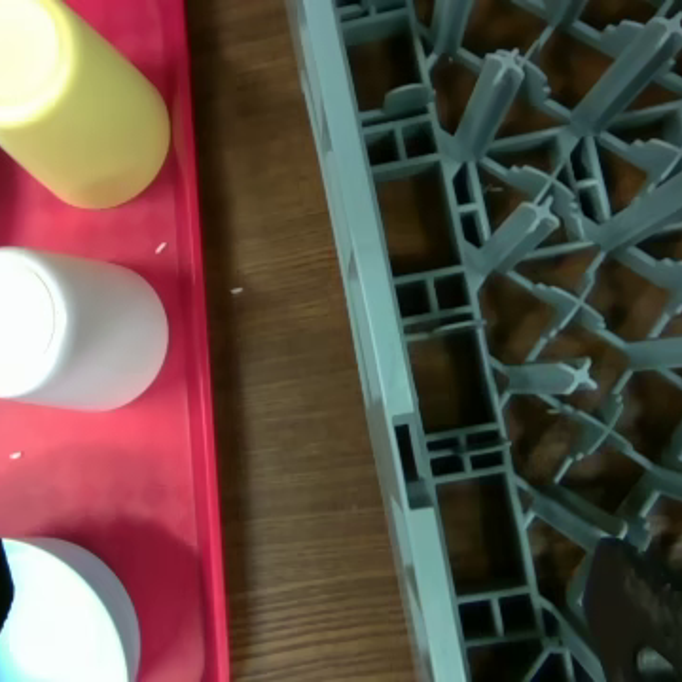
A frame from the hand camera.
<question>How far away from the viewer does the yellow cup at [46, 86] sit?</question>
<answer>22.8 centimetres.</answer>
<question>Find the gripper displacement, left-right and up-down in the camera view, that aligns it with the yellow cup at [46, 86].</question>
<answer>9.3 centimetres left and 6.2 centimetres up.</answer>
